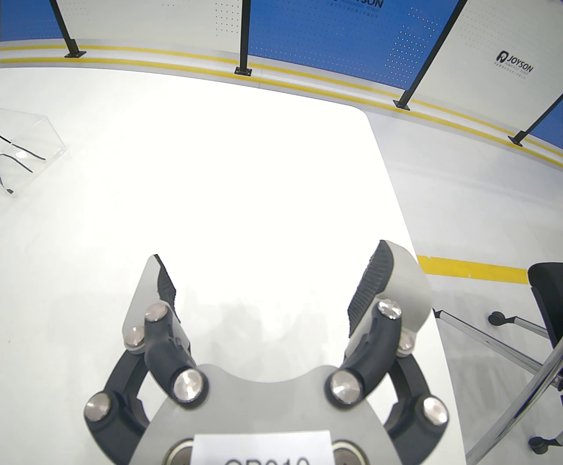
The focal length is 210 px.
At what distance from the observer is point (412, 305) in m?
0.076

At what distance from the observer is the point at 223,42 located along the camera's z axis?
1.463 meters

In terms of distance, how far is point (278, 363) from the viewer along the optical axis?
0.165 meters

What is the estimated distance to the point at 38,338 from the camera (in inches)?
6.02

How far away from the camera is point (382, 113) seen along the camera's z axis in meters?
1.813

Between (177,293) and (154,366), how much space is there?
0.435 feet

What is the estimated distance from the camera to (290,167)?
29.4 cm

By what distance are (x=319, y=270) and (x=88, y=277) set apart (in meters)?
0.209

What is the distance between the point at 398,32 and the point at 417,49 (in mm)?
237

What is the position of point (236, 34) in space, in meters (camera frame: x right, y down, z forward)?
(-0.261, -1.395, 1.432)

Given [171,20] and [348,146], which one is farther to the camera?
[171,20]

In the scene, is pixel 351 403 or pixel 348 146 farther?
pixel 348 146

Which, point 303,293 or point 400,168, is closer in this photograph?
point 303,293

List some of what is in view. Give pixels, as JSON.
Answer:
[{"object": "clear stand", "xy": [31, 142]}]

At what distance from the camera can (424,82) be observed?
186.0 cm

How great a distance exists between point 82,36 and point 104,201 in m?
2.057

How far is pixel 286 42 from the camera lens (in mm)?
1551

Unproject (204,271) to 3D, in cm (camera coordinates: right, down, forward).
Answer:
(-6.5, 3.8, 19.9)
